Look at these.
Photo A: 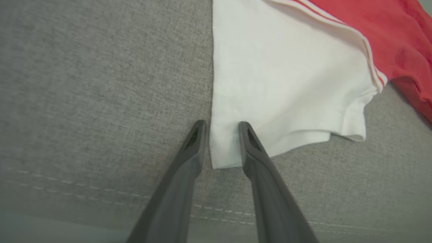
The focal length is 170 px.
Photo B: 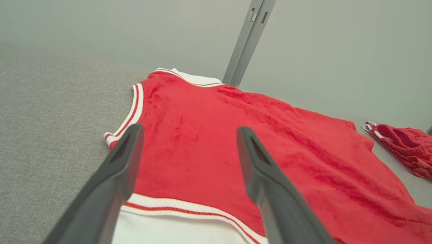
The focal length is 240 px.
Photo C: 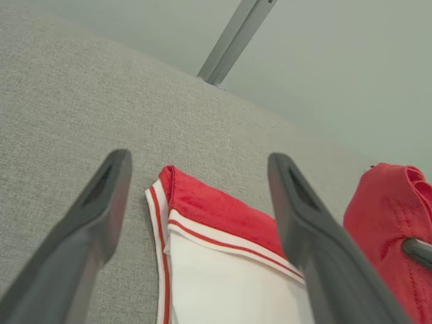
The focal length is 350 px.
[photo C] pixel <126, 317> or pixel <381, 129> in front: Pixel <126, 317>.
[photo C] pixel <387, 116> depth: 0.869 m.
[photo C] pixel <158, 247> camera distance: 0.234 m.
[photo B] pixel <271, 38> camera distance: 0.667 m.
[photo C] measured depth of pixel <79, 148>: 0.252 m.
